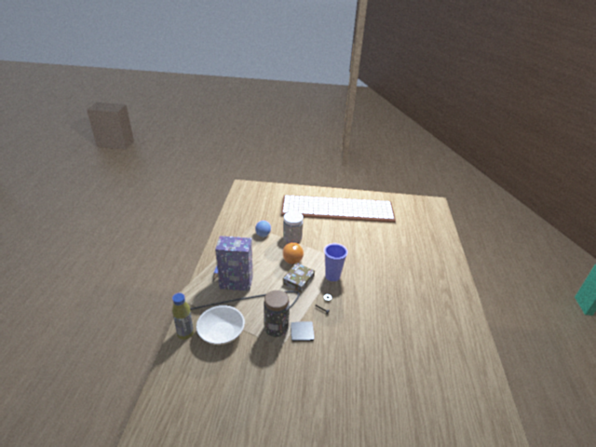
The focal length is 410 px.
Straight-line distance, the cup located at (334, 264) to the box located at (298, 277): 4.7 in.
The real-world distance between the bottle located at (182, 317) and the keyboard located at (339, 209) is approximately 30.2 in.
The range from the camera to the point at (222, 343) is 41.6 in.
